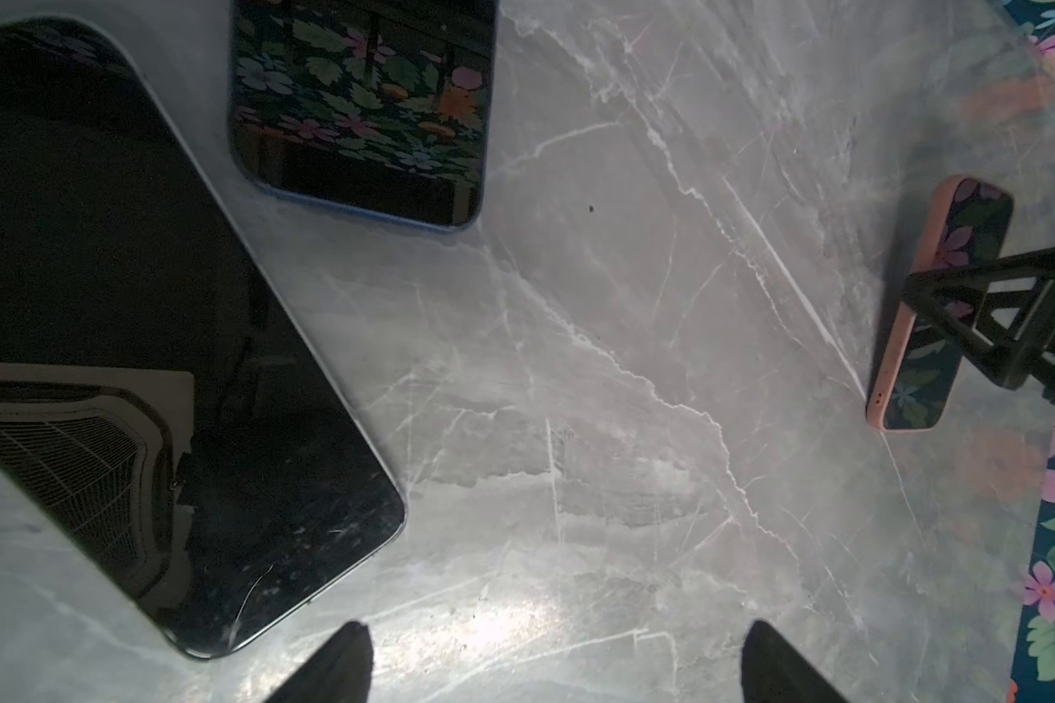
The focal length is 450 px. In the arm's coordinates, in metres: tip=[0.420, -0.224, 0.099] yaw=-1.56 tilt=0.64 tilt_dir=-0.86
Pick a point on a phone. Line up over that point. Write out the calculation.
Phone: at (361, 69)
Going straight down, the gripper lands at: (449, 530)
Gap right in the picture ≈ -0.027 m
Gap up in the picture ≈ 0.134 m
Picture right, in the arm's axes = (cos(yaw), sin(yaw)) = (cos(-1.56), sin(-1.56)) = (0.011, -1.000)
Picture up, in the arm's axes = (-sin(yaw), cos(yaw)) = (1.000, 0.011)
Move = gap right × picture right + gap up × picture up = -0.027 × (0.011, -1.000) + 0.134 × (1.000, 0.011) = (0.134, 0.028) m
New position = tip + move = (0.420, -0.224) + (0.134, 0.028) = (0.554, -0.196) m
Length of the move = √(0.134² + 0.028²) = 0.137 m
Lined up before moving (within 0.02 m)? 0.137 ≥ 0.02, so no
